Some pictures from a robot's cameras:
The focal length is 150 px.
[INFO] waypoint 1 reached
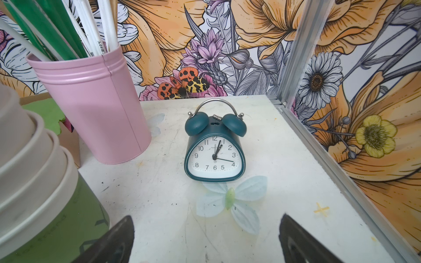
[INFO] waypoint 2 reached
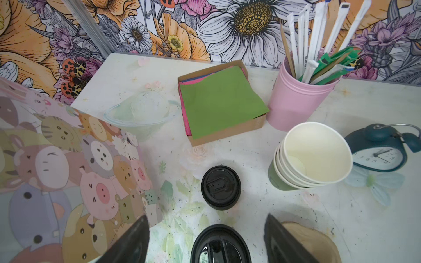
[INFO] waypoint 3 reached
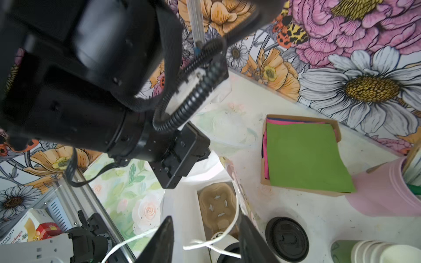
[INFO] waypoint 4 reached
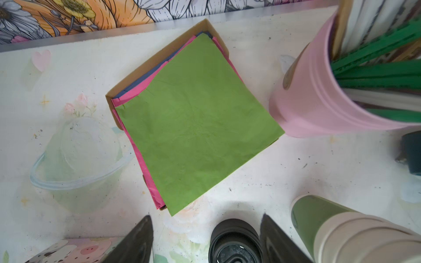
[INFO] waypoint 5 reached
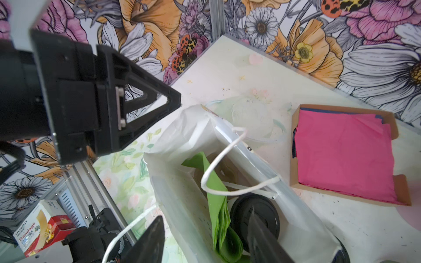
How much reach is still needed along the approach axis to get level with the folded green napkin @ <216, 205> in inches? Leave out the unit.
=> 2.3
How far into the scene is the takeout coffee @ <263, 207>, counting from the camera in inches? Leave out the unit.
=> 9.7
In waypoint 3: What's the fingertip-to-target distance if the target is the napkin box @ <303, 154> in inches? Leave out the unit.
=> 17.4
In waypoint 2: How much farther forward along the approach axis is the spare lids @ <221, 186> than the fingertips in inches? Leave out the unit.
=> 6.9
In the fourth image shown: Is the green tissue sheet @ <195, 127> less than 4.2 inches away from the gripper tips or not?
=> No
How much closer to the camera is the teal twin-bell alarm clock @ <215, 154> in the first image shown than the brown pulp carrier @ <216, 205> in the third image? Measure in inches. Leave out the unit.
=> 9.0
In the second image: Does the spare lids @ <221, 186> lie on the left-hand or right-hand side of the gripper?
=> right
